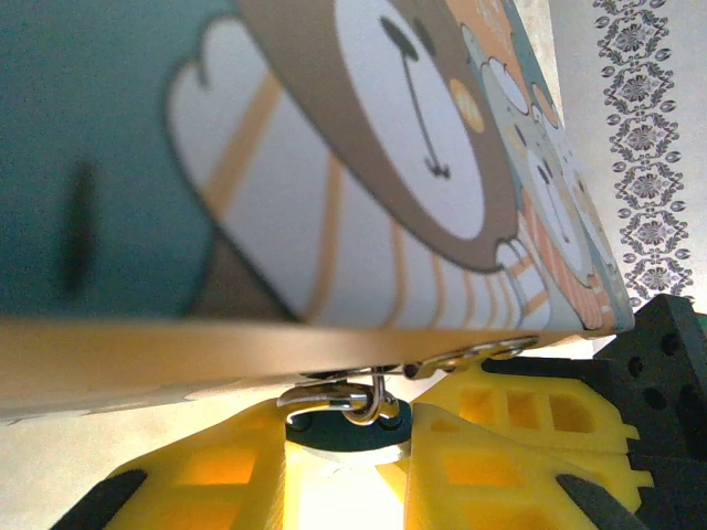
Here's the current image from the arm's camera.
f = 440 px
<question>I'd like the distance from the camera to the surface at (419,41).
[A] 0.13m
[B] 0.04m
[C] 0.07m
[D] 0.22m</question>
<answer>C</answer>
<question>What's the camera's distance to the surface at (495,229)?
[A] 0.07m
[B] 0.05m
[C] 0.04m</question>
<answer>A</answer>
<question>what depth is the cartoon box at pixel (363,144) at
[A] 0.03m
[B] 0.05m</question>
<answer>B</answer>
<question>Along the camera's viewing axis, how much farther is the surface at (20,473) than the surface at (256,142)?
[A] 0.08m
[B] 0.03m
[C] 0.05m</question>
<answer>C</answer>
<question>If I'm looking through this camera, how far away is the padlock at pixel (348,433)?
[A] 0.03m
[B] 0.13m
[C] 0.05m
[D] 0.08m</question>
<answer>D</answer>
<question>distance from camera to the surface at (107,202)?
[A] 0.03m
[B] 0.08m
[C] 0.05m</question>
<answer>A</answer>
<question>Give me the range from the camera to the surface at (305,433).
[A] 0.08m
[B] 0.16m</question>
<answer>A</answer>
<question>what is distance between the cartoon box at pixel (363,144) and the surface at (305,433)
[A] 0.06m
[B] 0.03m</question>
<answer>A</answer>
